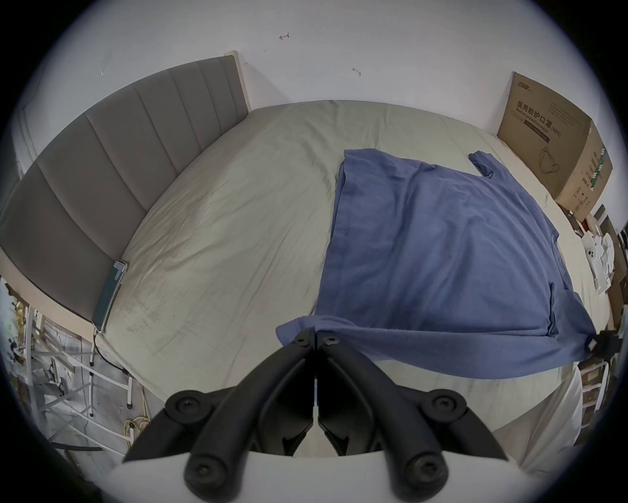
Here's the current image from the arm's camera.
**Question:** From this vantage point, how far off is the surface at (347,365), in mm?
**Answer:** 69 millimeters

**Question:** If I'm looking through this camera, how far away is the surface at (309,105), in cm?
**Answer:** 68.5 centimeters

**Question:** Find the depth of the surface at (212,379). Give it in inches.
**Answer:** 6.2 inches

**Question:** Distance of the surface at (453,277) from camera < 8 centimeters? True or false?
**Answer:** false

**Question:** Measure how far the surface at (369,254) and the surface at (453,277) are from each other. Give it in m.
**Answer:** 0.116 meters

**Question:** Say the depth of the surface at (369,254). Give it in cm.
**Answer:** 22.5 centimeters

